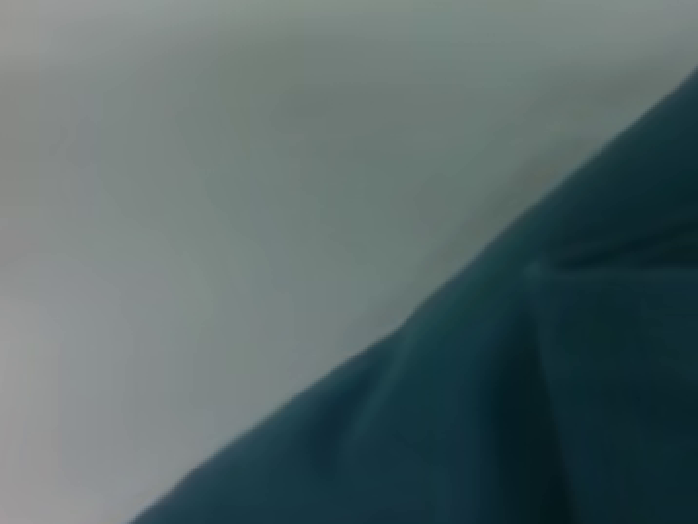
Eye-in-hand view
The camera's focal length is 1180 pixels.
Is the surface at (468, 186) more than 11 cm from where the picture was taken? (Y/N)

Y.

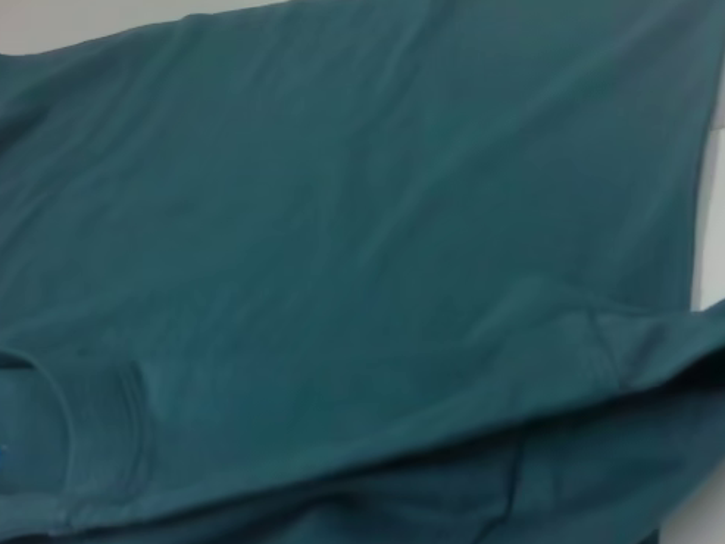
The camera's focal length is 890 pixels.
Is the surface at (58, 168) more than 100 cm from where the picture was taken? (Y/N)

N.

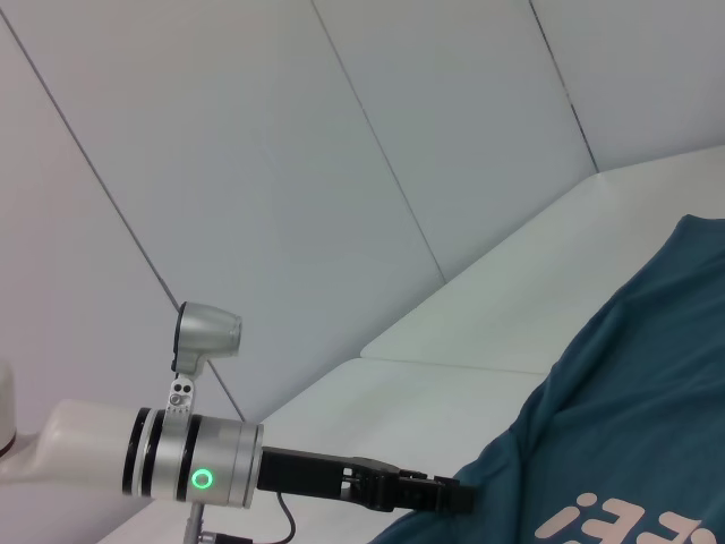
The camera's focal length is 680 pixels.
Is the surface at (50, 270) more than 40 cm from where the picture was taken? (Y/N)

Y.

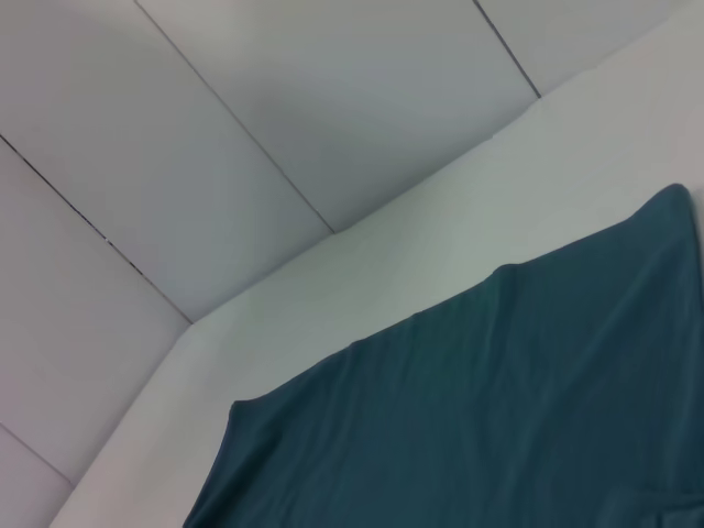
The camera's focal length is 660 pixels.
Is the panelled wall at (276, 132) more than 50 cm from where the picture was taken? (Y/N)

Y.

